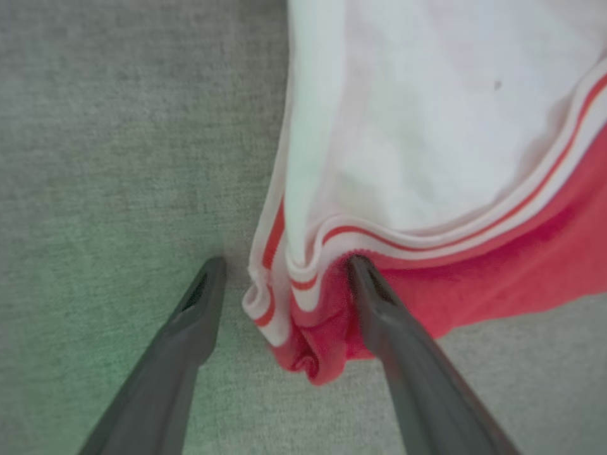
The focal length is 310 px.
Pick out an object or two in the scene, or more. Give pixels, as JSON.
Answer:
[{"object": "garment", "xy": [424, 157]}]

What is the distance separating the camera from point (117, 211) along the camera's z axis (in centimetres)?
8.1

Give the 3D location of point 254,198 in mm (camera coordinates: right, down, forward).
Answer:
(-14, -9, 86)

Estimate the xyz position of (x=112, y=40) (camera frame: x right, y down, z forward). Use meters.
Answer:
(-0.050, -0.049, 0.075)

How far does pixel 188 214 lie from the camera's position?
84 mm

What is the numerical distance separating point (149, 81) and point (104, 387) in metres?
0.088

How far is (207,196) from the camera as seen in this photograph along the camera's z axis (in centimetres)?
8.4

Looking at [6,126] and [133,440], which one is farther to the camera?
[6,126]

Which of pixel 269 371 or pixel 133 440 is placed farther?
pixel 269 371

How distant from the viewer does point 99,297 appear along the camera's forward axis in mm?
84

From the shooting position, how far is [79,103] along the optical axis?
7.6 centimetres

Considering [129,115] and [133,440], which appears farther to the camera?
[129,115]

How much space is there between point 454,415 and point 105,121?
0.103 meters

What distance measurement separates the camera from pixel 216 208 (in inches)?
3.35

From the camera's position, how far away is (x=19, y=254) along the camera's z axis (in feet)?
0.258

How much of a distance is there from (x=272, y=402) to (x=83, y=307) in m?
0.064

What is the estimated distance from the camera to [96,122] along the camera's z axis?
77 millimetres

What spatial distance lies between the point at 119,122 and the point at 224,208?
0.116 feet
